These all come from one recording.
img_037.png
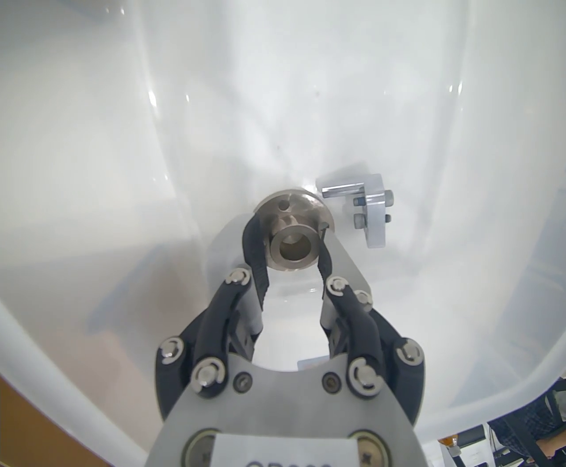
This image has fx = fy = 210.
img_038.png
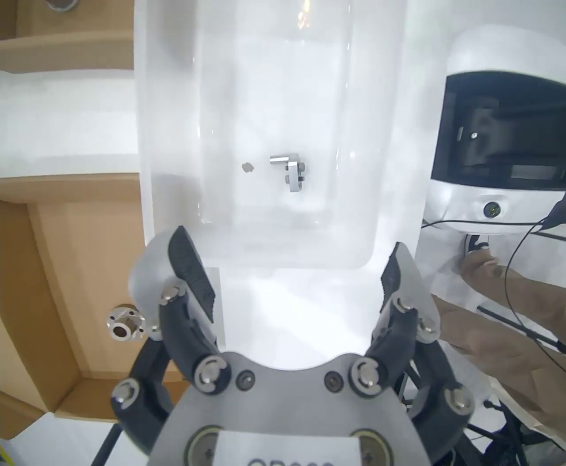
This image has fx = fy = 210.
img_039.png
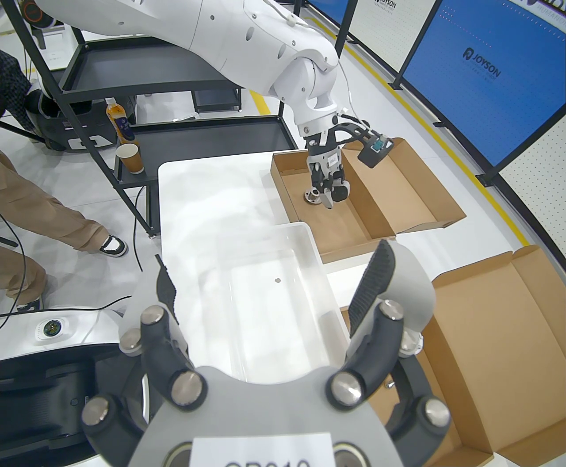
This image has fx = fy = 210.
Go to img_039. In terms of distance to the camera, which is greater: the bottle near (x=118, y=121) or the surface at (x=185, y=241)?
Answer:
The bottle near (x=118, y=121).
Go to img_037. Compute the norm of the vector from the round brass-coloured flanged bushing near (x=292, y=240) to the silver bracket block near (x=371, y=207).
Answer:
5.0 centimeters.
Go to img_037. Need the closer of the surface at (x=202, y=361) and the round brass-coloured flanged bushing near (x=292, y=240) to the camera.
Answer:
The surface at (x=202, y=361).
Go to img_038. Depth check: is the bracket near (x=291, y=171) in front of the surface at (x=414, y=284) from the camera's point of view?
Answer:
No.
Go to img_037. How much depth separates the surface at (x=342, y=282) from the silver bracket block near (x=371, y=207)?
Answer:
2.8 centimeters.
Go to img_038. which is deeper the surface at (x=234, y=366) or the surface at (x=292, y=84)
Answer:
The surface at (x=292, y=84).
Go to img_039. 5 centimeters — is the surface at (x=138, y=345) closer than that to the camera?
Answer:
No.
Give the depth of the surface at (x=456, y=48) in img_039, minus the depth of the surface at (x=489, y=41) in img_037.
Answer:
140.2 centimeters.
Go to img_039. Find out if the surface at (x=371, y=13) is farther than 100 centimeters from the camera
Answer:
Yes.
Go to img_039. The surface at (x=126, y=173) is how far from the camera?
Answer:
76.3 centimeters.
